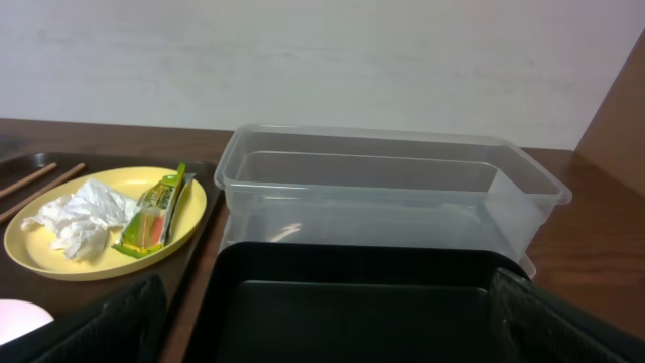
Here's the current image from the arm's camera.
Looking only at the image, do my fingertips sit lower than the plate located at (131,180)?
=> Yes
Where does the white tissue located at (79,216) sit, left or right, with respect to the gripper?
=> Left
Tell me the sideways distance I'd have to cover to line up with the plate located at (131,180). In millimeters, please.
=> Left by 241 mm
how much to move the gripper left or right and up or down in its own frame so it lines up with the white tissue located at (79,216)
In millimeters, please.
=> Left by 242 mm / down by 96 mm
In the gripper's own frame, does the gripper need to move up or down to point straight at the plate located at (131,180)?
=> Down
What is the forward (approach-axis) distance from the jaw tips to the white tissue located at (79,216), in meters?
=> 0.207 m
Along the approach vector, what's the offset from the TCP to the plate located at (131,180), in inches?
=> 11.9 in
